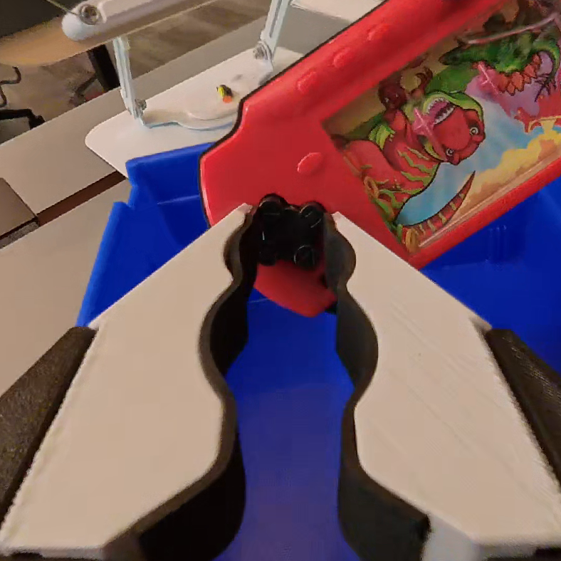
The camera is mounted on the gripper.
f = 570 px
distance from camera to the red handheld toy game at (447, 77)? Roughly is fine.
Roughly 6in.
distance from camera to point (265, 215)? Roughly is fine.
Roughly 6in.
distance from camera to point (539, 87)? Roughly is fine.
Roughly 6in.
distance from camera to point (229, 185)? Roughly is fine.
Roughly 6in.
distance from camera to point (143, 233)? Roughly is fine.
Roughly 11in.
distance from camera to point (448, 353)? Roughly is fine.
Roughly 4in.
